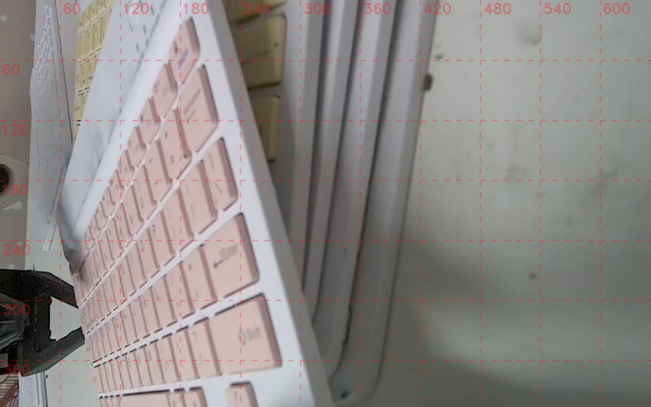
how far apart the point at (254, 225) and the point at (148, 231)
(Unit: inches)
2.8

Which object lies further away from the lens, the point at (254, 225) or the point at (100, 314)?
point at (100, 314)

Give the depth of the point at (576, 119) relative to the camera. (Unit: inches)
3.1

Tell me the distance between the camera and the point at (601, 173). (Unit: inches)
3.0

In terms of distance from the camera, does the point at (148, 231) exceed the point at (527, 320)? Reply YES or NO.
YES

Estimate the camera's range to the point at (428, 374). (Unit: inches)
3.9

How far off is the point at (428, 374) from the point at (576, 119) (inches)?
2.2

